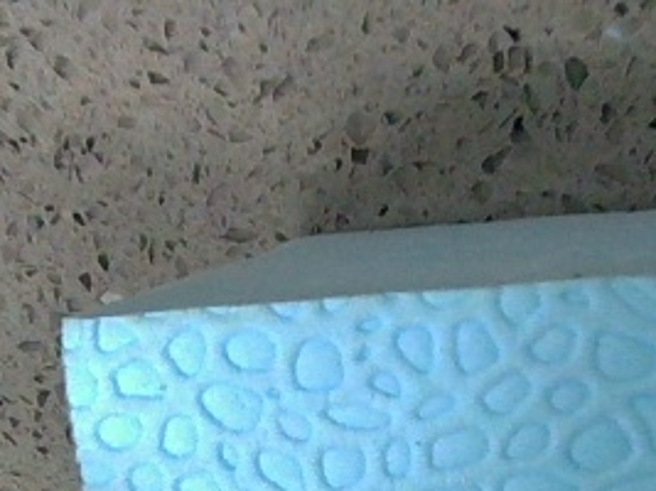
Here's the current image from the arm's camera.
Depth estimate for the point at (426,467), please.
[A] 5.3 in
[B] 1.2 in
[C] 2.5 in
[C]

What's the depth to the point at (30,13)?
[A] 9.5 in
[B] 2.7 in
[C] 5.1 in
[C]

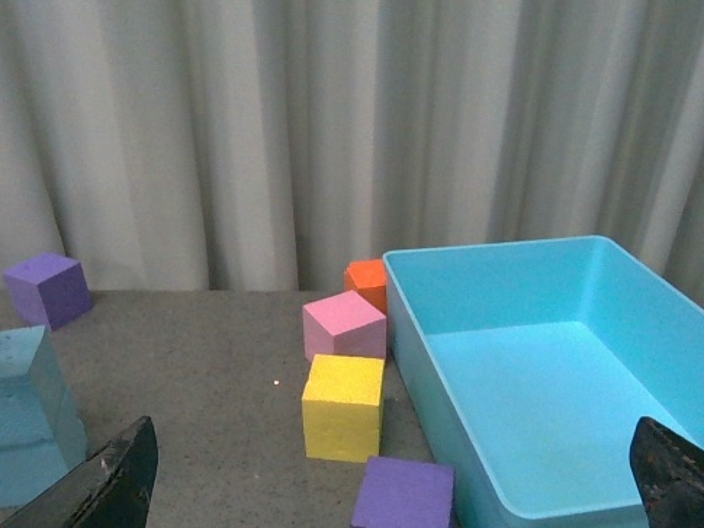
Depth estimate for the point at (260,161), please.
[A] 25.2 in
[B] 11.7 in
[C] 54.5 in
[A]

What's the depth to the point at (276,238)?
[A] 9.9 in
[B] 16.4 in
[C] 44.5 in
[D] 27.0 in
[D]

